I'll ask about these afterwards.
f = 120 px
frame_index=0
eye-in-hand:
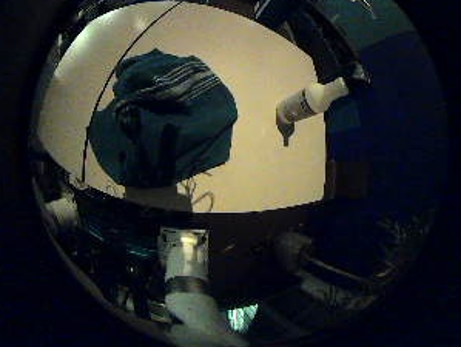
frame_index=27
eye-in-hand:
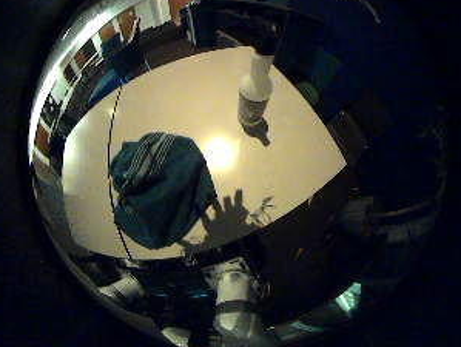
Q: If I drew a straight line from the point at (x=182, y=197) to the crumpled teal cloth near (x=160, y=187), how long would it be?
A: 5.5 cm
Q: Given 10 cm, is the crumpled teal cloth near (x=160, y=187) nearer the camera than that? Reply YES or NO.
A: NO
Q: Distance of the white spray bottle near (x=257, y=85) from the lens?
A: 18.9 cm
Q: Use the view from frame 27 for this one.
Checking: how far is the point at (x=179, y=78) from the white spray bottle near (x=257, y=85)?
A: 44.0 cm
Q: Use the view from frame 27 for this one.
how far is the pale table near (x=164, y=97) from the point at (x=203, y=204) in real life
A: 43.7 cm
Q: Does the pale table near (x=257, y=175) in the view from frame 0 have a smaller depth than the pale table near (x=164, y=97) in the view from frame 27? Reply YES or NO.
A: YES
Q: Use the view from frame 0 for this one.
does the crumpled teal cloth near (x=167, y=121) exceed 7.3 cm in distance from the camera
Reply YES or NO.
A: YES
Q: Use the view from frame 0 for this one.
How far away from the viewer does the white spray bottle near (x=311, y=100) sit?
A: 19.8 cm
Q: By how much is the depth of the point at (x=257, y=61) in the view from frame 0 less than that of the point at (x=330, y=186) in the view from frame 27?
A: 95.0 cm
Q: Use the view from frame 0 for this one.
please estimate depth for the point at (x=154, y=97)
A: 12.4 cm
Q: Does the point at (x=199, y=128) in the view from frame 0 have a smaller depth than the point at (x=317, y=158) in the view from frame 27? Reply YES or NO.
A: YES
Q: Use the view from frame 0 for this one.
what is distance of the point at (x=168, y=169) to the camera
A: 21.6 cm
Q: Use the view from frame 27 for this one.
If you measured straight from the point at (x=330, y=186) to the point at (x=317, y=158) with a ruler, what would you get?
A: 139.9 cm
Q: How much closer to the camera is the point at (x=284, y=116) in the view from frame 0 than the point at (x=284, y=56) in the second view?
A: 33.9 cm
